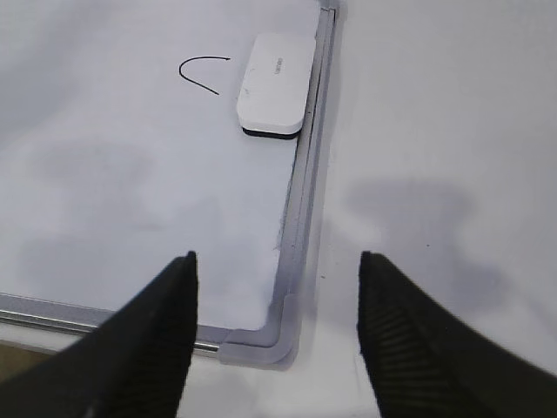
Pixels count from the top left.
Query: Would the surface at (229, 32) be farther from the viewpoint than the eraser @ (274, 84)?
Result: Yes
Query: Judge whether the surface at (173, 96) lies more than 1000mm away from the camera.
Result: No
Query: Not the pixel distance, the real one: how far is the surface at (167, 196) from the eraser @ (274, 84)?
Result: Approximately 14.0cm
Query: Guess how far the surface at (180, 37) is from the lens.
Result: Approximately 48.0cm
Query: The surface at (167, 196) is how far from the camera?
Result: Approximately 35.7cm
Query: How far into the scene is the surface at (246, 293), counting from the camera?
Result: Approximately 30.7cm
